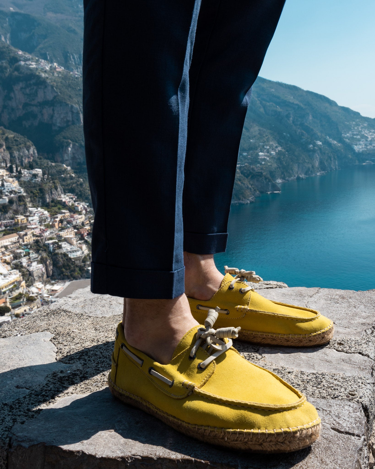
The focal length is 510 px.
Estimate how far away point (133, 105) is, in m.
0.63
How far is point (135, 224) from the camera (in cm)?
65.3
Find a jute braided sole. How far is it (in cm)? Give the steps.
Pixel: (230, 435)
Edges: (110, 390), (307, 446)
Size in pixels = sqrt((307 - 110)**2 + (446 - 390)**2) = 205 px
Actual size ~ 24.5 cm
Distance = focal length * actual size / size in pixels = 510 * 24.5 / 205 = 61.0 cm
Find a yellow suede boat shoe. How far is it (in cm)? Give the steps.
Pixel: (215, 394)
Edges: (112, 356), (318, 429)
Size in pixels = sqrt((318 - 112)**2 + (429 - 356)**2) = 219 px
Actual size ~ 28.0 cm
Distance = focal length * actual size / size in pixels = 510 * 28.0 / 219 = 65.2 cm
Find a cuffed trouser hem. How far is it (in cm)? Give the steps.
Pixel: (136, 282)
Edges: (91, 279), (183, 286)
Size in pixels = sqrt((183 - 91)**2 + (286 - 279)**2) = 92 px
Actual size ~ 12.1 cm
Distance = focal length * actual size / size in pixels = 510 * 12.1 / 92 = 67.1 cm
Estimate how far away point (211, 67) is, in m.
0.85
